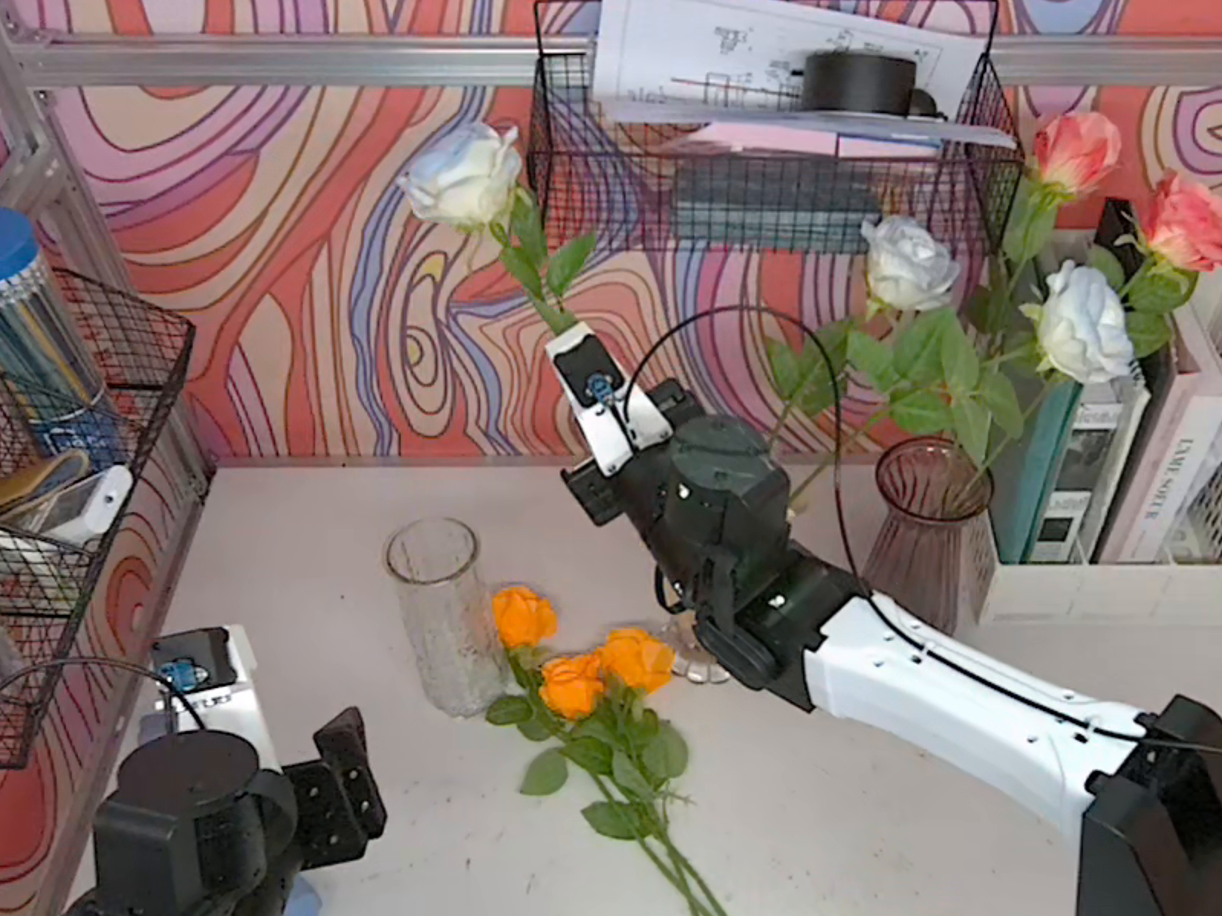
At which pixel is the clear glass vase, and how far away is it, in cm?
(445, 606), 90.6 cm
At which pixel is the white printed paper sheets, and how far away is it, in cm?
(659, 43), 86.5 cm
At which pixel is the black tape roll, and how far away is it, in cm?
(860, 83), 83.5 cm
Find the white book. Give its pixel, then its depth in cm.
(1193, 421), 91.6 cm
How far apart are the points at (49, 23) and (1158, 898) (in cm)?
100.8
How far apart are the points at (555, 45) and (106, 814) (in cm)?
70.3
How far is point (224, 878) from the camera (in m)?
0.482
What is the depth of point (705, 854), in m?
0.941
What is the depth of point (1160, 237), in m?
0.778
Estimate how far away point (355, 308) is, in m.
1.121
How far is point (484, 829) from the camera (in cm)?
95.8
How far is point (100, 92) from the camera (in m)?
0.940
